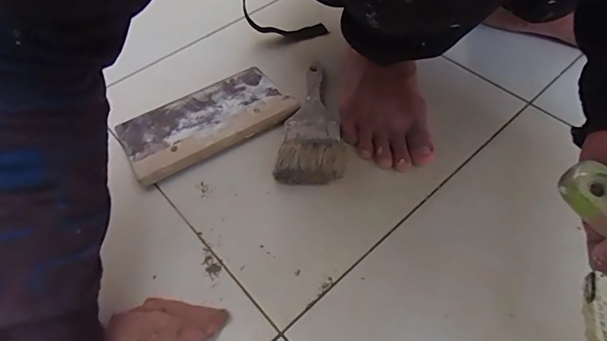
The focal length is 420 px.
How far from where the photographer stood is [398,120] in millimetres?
467

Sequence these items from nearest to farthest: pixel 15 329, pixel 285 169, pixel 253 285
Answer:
pixel 15 329, pixel 253 285, pixel 285 169

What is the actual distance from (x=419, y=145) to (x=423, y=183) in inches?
1.65

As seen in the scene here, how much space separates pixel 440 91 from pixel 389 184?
0.183 meters

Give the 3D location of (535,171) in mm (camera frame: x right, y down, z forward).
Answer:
(252, 1, 452)

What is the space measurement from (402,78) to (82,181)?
1.122ft

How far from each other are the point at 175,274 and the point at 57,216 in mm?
137

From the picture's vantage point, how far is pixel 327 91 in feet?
1.721

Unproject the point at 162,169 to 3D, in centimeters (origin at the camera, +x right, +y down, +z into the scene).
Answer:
(-15.2, -0.2, 45.1)

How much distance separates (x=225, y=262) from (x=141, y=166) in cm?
14.9

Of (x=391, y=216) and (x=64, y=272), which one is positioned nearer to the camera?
(x=64, y=272)

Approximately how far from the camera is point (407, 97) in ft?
1.541

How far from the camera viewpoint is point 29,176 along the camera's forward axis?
0.276 metres

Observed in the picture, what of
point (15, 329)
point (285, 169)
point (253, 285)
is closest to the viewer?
point (15, 329)

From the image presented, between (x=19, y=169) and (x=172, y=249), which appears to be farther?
(x=172, y=249)

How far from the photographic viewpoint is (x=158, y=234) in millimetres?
428

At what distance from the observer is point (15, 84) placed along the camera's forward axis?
268 mm

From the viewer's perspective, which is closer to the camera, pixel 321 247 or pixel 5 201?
pixel 5 201

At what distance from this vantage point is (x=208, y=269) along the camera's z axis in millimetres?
398

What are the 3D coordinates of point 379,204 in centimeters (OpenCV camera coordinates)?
(7.9, 3.5, 43.4)

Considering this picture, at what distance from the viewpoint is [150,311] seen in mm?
348

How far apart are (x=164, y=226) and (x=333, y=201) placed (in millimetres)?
176

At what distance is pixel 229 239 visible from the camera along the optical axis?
1.364 feet
